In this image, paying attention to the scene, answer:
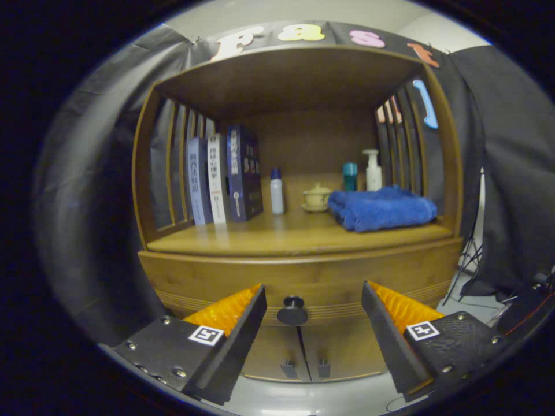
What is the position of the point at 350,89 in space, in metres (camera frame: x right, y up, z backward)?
(0.170, 0.362, -0.376)

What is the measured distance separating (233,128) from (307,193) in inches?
10.50

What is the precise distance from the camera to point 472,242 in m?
0.659

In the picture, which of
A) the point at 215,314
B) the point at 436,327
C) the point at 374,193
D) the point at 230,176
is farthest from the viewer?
the point at 230,176

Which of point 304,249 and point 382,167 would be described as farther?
point 382,167

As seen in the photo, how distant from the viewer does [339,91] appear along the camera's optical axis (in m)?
0.391

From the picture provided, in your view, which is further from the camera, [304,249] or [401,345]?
[304,249]

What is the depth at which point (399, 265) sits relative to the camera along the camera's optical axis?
0.210 meters

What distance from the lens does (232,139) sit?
42.5 centimetres

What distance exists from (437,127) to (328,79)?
0.277 m

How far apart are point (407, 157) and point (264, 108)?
17.65 inches

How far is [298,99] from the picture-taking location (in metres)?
0.464

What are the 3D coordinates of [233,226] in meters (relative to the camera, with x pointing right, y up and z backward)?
(-0.097, -0.044, -0.404)

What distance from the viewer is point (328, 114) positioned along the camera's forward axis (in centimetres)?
53.6

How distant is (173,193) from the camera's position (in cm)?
38.3

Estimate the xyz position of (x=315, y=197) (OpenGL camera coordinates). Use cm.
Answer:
(9.4, 2.9, -46.1)

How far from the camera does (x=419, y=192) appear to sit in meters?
0.317

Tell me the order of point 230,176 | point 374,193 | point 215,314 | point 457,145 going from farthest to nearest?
point 230,176, point 374,193, point 457,145, point 215,314

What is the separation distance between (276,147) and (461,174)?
0.507 meters

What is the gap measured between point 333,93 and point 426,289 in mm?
566

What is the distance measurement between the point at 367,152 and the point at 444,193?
27.2 centimetres

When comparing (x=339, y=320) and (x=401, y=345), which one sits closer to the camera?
(x=401, y=345)

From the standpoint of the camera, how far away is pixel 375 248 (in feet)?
0.732
